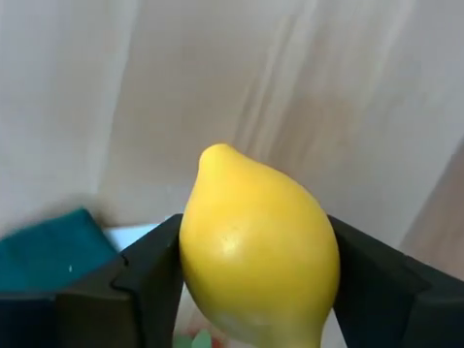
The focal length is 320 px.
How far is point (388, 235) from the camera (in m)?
0.14
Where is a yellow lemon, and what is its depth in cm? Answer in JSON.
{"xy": [256, 255], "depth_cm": 7.5}
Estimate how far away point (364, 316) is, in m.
0.08
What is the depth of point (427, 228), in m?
0.14
